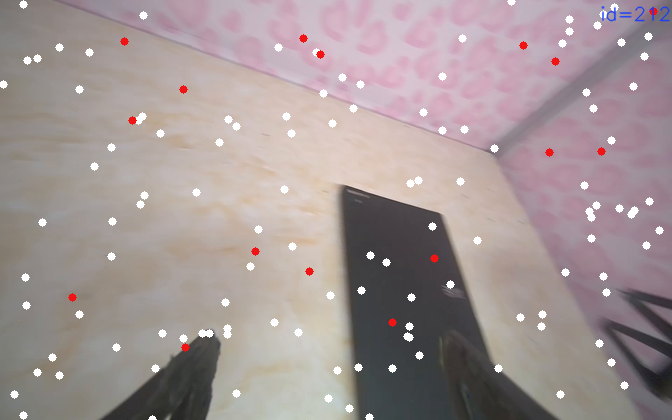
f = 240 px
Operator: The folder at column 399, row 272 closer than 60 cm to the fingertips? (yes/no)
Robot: Yes.
